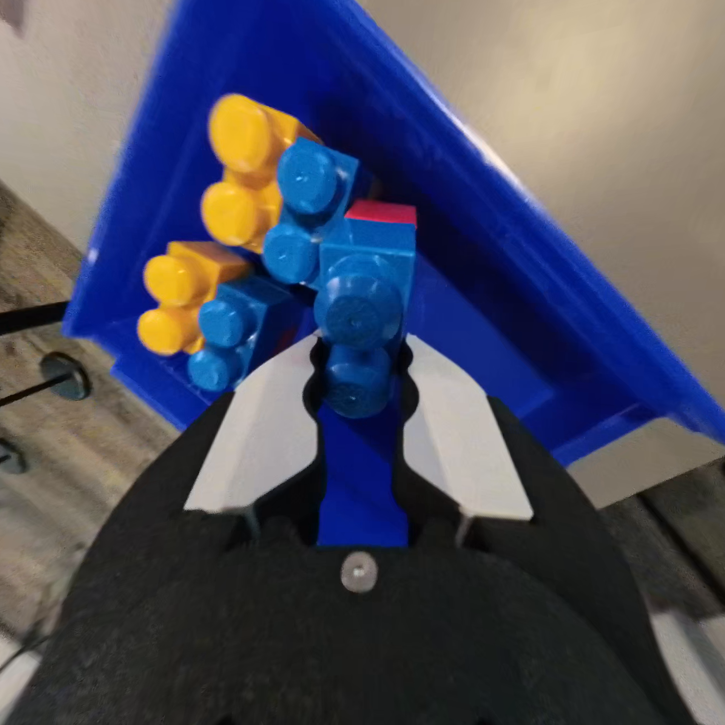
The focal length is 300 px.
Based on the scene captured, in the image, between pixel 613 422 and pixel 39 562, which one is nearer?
pixel 613 422

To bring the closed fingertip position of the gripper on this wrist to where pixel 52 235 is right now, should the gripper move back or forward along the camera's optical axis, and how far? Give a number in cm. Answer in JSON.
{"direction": "forward", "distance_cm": 100.2}

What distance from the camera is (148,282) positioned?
160mm

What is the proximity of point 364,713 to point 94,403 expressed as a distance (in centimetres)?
191.3

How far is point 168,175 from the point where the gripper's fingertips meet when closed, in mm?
128

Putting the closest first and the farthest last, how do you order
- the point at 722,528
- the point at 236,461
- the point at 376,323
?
the point at 236,461
the point at 376,323
the point at 722,528

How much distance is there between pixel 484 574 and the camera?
0.162 ft

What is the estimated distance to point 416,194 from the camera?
0.200 m

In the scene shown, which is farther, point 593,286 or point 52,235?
point 52,235

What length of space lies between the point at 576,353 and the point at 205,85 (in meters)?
0.262

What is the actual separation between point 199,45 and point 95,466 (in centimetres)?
216.0

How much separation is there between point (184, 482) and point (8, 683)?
459.7 centimetres

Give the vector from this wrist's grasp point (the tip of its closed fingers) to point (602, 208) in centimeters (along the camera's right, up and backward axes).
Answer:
(15.0, 8.6, -4.5)

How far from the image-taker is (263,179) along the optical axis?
14.2cm

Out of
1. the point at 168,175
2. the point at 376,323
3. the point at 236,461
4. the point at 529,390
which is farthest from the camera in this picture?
the point at 529,390

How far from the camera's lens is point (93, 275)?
0.545ft

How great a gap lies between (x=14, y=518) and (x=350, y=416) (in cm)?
317.1

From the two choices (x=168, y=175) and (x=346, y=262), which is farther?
(x=168, y=175)

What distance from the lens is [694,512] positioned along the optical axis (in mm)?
1039

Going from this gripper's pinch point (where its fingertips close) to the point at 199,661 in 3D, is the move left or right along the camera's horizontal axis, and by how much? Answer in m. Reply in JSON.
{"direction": "left", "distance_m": 0.021}

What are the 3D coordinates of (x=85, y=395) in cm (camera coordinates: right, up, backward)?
(-129.0, -15.2, -141.6)

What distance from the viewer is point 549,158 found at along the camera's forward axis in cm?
18.5

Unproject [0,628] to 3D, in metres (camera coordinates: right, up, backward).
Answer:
(-3.269, -2.409, -2.750)

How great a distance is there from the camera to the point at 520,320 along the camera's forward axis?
0.220 m

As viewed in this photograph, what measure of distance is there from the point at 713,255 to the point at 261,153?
26.6 centimetres

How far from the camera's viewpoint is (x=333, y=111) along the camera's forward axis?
185 millimetres

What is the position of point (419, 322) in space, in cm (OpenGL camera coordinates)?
(4.4, 3.1, -23.7)
